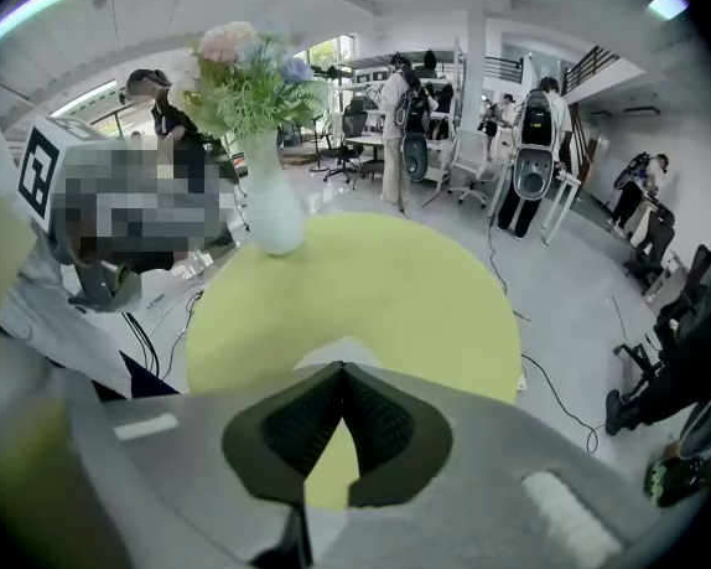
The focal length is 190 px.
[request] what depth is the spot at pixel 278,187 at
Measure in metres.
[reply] 0.247 metres
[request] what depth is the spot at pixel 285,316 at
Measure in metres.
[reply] 0.237 metres
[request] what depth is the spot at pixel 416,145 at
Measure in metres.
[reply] 1.389 metres
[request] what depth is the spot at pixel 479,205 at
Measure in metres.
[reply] 2.024 metres
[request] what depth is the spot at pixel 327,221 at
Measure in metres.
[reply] 0.404 metres
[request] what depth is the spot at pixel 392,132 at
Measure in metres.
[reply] 1.422 metres
